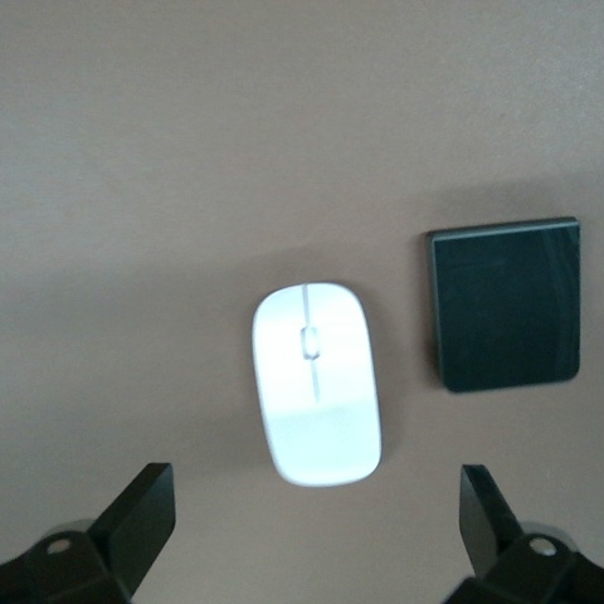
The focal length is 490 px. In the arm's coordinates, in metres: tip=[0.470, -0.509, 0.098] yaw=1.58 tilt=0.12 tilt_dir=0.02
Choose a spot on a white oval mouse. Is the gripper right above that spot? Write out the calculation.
White oval mouse: pixel (316, 398)
Where the gripper would land: (326, 401)
Error right in the picture ≈ -0.005 m
Error up in the picture ≈ 0.002 m
Picture right, in the arm's axes = (cos(yaw), sin(yaw)) = (cos(1.58), sin(1.58)) = (-0.009, 1.000)
Picture up, in the arm's axes = (-sin(yaw), cos(yaw)) = (-1.000, -0.009)
Move = error right × picture right + error up × picture up = -0.005 × (-0.009, 1.000) + 0.002 × (-1.000, -0.009) = (-0.002, -0.005) m
New position = tip + move = (0.470, -0.509) + (-0.002, -0.005) = (0.468, -0.514) m
Length of the move = √((-0.002)² + (-0.005)²) = 0.005 m
Lined up (within 0.02 m)? 0.005 < 0.02, so yes
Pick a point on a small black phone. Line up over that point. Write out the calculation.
Small black phone: pixel (507, 306)
Where the gripper would land: (326, 401)
Error right in the picture ≈ 0.089 m
Error up in the picture ≈ 0.044 m
Picture right, in the arm's axes = (cos(yaw), sin(yaw)) = (cos(1.58), sin(1.58)) = (-0.009, 1.000)
Picture up, in the arm's axes = (-sin(yaw), cos(yaw)) = (-1.000, -0.009)
Move = error right × picture right + error up × picture up = 0.089 × (-0.009, 1.000) + 0.044 × (-1.000, -0.009) = (-0.045, 0.089) m
New position = tip + move = (0.470, -0.509) + (-0.045, 0.089) = (0.425, -0.420) m
Length of the move = √((-0.045)² + 0.089²) = 0.100 m
Lined up to begin with (within 0.02 m)? 0.100 ≥ 0.02, so no
